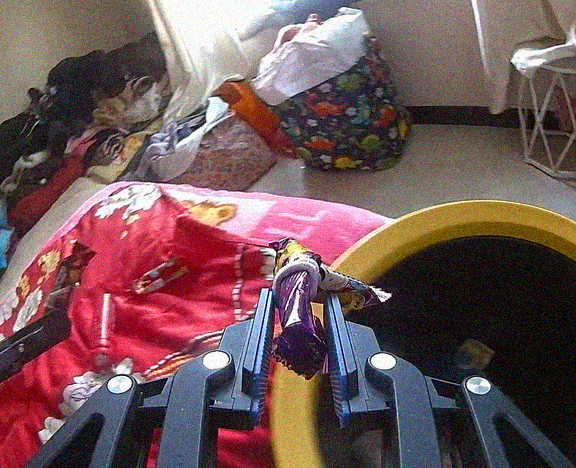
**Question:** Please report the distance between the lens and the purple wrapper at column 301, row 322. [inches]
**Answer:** approximately 3.7 inches

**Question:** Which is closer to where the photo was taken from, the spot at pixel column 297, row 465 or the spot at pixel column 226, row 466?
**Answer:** the spot at pixel column 297, row 465

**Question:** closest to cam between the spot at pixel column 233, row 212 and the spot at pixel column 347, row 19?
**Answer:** the spot at pixel column 233, row 212

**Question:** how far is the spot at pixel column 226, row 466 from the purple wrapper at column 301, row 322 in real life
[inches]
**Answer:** approximately 7.2 inches

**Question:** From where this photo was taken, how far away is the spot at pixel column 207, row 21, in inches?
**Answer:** approximately 55.8 inches

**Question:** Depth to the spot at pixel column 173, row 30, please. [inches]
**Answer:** approximately 53.8 inches

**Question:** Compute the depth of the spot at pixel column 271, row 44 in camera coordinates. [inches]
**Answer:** approximately 57.6 inches

